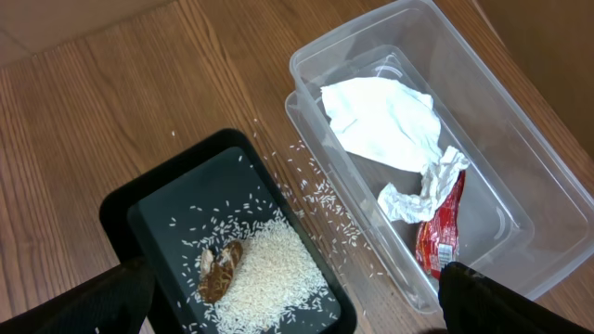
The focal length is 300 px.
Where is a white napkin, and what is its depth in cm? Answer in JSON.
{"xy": [384, 123], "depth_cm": 39.1}
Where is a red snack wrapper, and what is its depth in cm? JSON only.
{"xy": [436, 251], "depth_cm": 35.8}
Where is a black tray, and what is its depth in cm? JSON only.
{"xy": [202, 179], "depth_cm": 38.4}
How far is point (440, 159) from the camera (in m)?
0.369
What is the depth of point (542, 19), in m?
0.406
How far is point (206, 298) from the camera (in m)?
0.330
